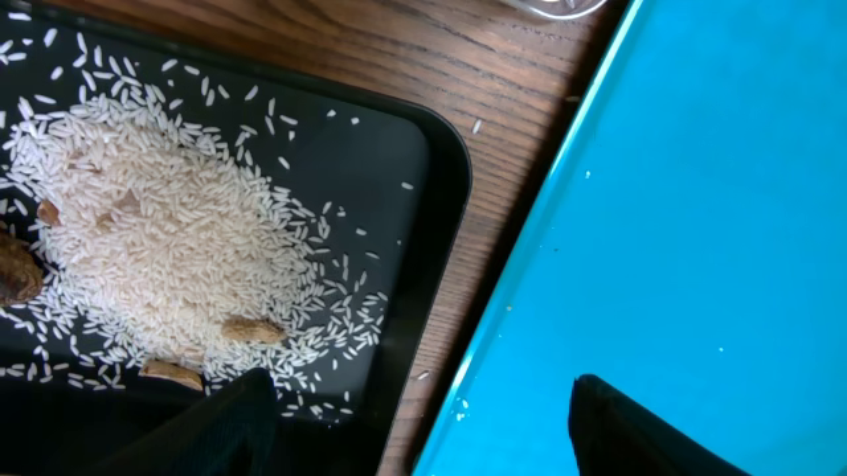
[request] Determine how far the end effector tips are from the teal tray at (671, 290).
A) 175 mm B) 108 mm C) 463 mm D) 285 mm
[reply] A
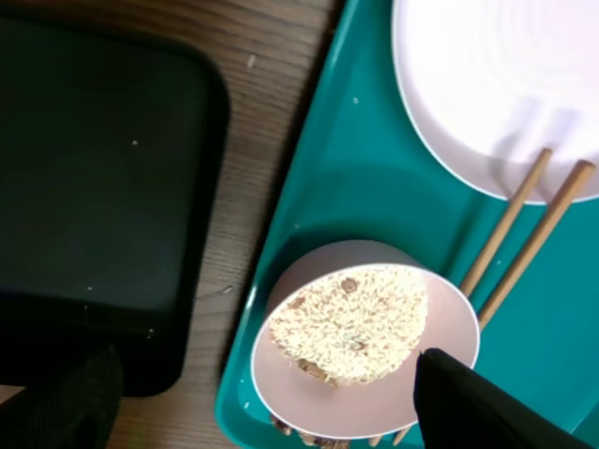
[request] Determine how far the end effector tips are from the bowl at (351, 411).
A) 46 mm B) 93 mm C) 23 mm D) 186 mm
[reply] D
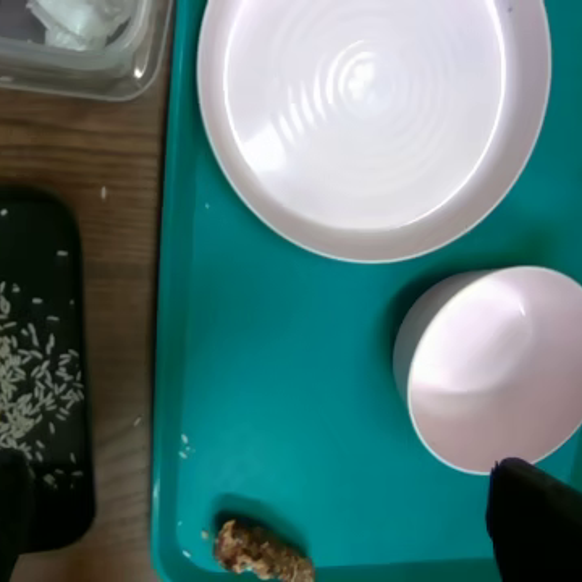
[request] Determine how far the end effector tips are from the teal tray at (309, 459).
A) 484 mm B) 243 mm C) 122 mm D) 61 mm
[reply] B
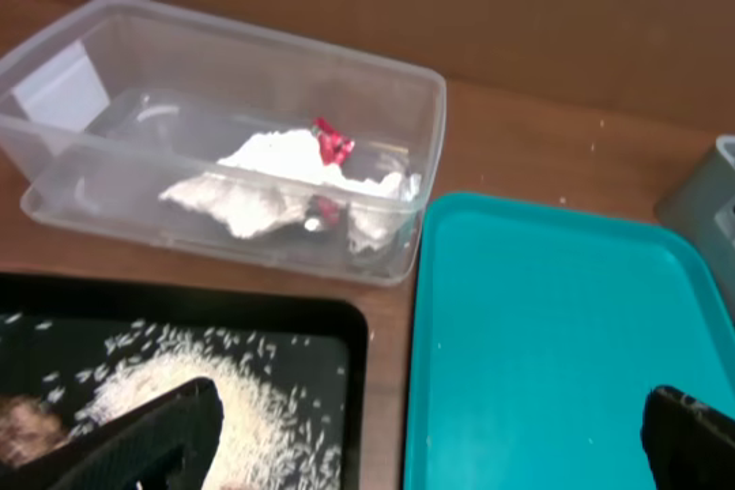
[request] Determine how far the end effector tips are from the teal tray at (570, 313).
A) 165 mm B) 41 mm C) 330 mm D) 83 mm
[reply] C
